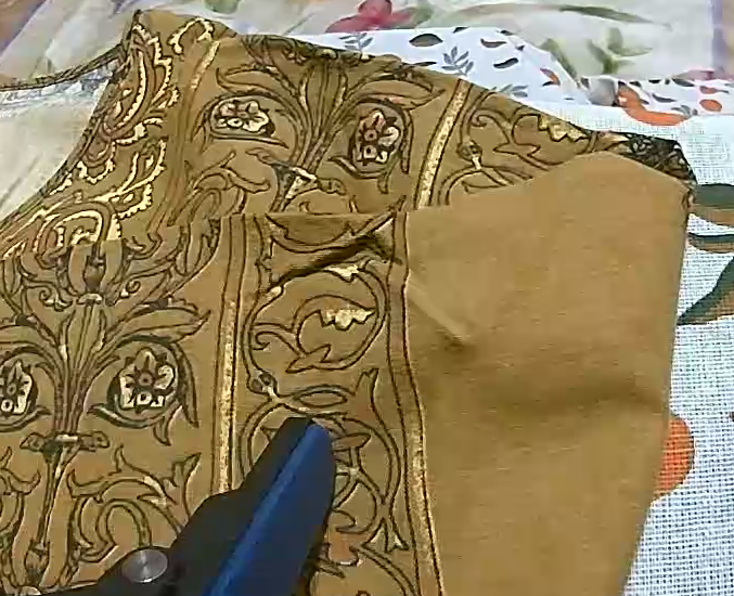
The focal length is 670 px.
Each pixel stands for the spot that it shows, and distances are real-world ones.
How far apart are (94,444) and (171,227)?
57mm

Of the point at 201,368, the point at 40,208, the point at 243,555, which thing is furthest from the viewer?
the point at 40,208

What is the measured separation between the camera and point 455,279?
12.7 centimetres

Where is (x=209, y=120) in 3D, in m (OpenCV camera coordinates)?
(-0.044, -0.046, 0.174)

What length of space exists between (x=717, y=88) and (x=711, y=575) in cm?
56.3

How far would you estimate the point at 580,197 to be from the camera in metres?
0.13

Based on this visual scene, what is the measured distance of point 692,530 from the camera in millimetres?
97

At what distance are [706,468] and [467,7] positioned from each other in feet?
2.24

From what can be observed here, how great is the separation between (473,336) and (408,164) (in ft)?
0.15

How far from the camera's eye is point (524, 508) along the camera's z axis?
104mm

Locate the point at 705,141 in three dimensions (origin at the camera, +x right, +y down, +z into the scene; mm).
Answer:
(81, -38, 145)

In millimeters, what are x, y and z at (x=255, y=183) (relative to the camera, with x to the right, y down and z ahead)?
(-27, -27, 158)

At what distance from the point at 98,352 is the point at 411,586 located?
0.286ft

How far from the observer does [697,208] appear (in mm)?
133

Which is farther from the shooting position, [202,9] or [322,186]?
[202,9]

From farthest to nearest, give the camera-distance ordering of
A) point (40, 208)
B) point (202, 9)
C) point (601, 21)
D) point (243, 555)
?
point (202, 9), point (601, 21), point (40, 208), point (243, 555)

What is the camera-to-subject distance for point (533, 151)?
5.45 inches

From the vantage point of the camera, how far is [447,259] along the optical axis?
0.13 m

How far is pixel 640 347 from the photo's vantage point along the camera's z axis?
111 millimetres

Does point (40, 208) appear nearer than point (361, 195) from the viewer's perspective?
No

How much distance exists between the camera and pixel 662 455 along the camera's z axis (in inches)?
4.12

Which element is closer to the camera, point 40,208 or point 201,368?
point 201,368

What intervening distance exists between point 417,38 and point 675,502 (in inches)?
18.40
